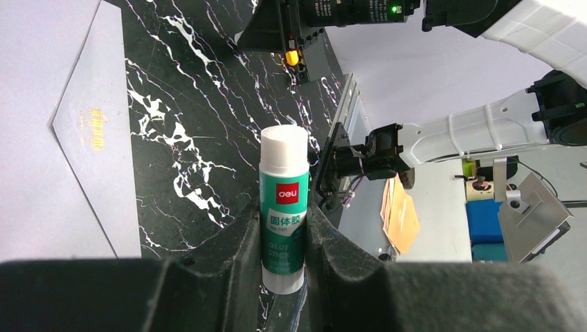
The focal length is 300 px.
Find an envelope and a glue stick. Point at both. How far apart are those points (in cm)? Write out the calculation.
Envelope: pixel (68, 205), depth ≈ 20.9 cm
Glue stick: pixel (284, 166), depth ≈ 10.8 cm
Offset across the image ≈ 15.6 cm
Depth offset = 20.9 - 10.8 = 10.1 cm
Straight-line distance = √(offset across the image² + depth offset²) = √(15.6² + 10.1²) = 18.6 cm
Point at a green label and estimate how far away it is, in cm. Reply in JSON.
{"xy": [284, 190], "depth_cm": 11.2}
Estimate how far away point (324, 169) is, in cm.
57.1
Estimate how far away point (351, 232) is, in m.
0.675
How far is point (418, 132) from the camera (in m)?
0.498
